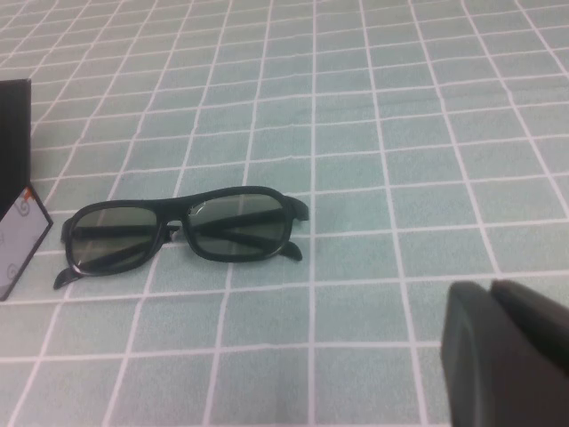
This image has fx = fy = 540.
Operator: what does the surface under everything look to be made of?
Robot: Looks like ceramic tiles
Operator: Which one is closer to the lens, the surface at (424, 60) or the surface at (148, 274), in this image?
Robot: the surface at (148, 274)
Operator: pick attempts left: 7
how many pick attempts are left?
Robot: 7 attempts
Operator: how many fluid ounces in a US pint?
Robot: There are 16 US fluid ounces in a US pint.
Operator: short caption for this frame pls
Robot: Black-framed glasses with dark lenses
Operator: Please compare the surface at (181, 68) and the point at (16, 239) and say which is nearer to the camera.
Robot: the point at (16, 239)
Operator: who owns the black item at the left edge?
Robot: Can't tell who owns it from a photo.
